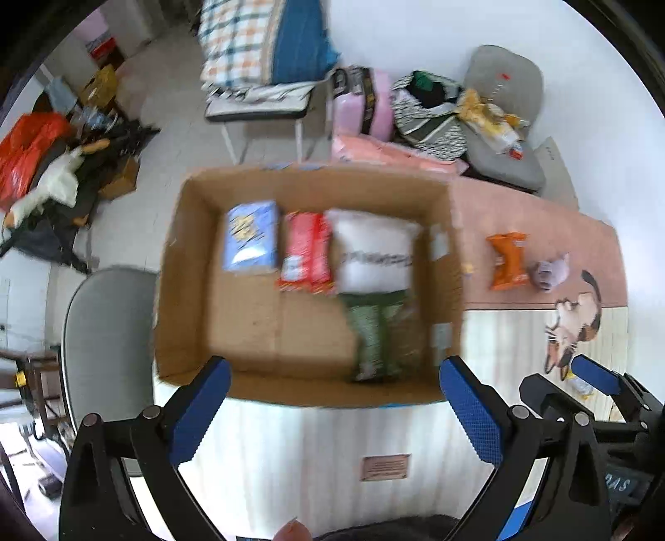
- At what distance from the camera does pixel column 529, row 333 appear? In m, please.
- 0.353 m
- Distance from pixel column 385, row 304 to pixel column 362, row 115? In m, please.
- 0.777 m
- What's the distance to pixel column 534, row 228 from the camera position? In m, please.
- 0.390 m
